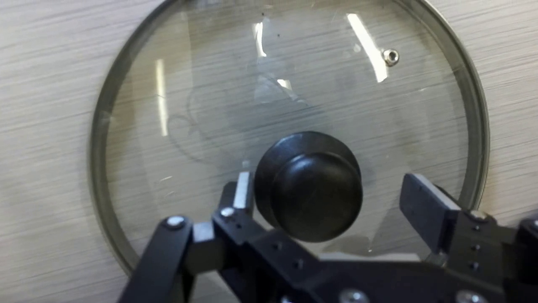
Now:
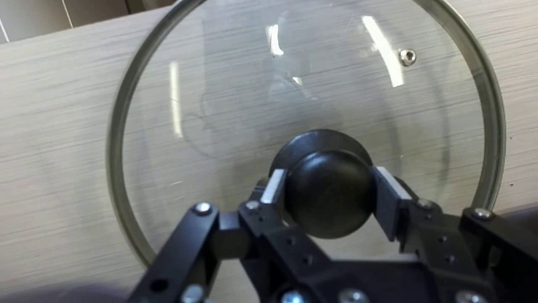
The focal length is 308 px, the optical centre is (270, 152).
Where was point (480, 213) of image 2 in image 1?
on the gripper
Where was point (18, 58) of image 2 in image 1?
out of view
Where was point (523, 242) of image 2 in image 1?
on the gripper
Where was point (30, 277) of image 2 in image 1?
out of view
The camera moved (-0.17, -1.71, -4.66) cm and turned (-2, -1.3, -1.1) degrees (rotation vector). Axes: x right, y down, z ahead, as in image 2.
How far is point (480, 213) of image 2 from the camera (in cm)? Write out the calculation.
Match in image 1: it moves with the camera, so can't triangulate
Depth ≈ 11.8 cm
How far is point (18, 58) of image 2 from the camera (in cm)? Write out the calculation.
Match in image 1: out of view, so can't triangulate
Depth ≈ 21.7 cm
